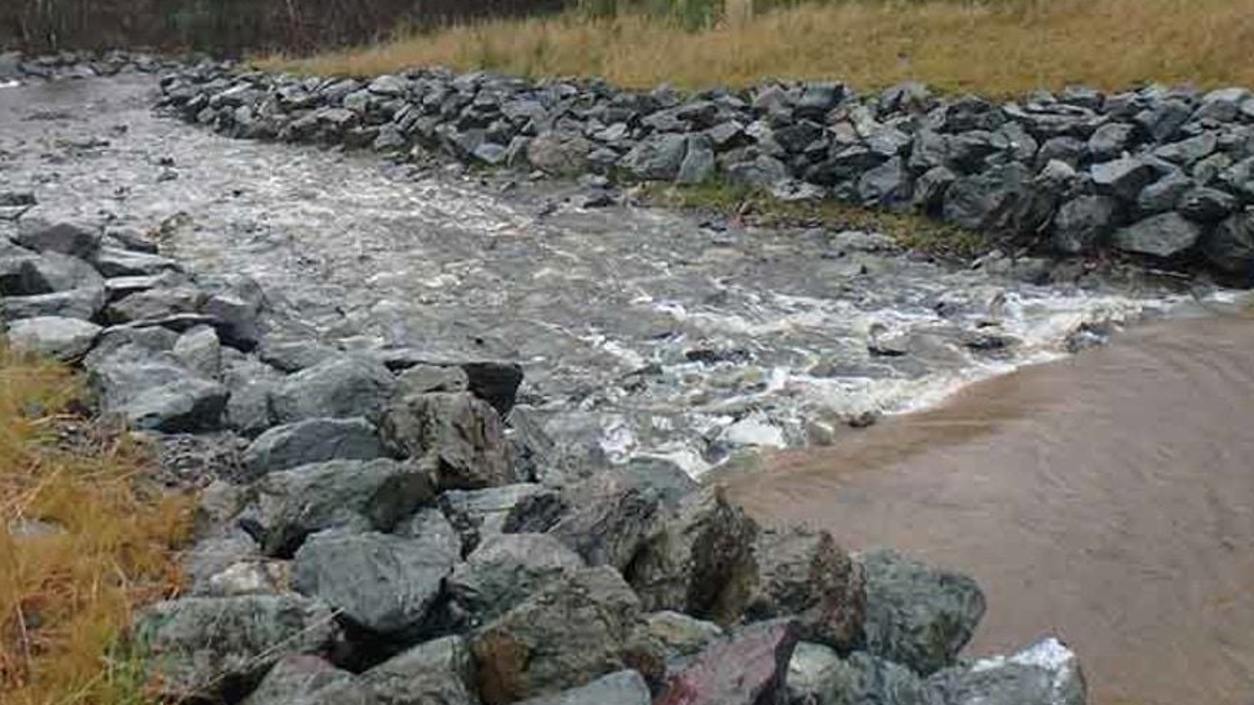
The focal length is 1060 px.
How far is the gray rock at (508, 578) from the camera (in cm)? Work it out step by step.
Edges: (448, 607), (561, 542)
Actual size ≈ 27.6 cm
Size in pixels = sqrt((561 - 448)^2 + (607 - 542)^2) = 130 px
Depth = focal length * actual size / size in pixels = 1060 * 27.6 / 130 = 225.0 cm
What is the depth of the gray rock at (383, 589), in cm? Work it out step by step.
Edges: (290, 572), (442, 590)
Actual size ≈ 31.4 cm
Size in pixels = sqrt((442 - 290)^2 + (590 - 572)^2) = 153 px
Depth = focal length * actual size / size in pixels = 1060 * 31.4 / 153 = 217.5 cm
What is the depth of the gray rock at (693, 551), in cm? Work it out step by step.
Edges: (727, 496), (649, 609)
Actual size ≈ 31.6 cm
Size in pixels = sqrt((727 - 649)^2 + (609 - 496)^2) = 137 px
Depth = focal length * actual size / size in pixels = 1060 * 31.6 / 137 = 244.5 cm
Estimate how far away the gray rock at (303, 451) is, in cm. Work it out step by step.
Edges: (241, 455), (380, 435)
Actual size ≈ 39.4 cm
Size in pixels = sqrt((380 - 241)^2 + (455 - 435)^2) = 140 px
Depth = focal length * actual size / size in pixels = 1060 * 39.4 / 140 = 298.3 cm
